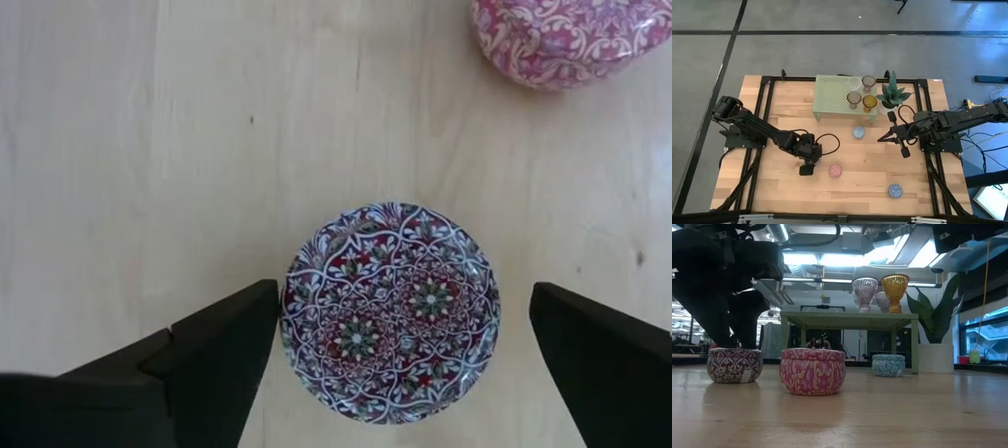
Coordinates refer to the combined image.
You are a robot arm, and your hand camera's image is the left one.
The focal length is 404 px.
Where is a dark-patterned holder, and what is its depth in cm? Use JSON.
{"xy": [390, 315], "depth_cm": 10.6}
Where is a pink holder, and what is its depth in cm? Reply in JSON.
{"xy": [574, 39], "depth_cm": 11.5}
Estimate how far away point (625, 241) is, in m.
0.153
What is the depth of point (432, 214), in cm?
10.6
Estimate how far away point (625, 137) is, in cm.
15.3
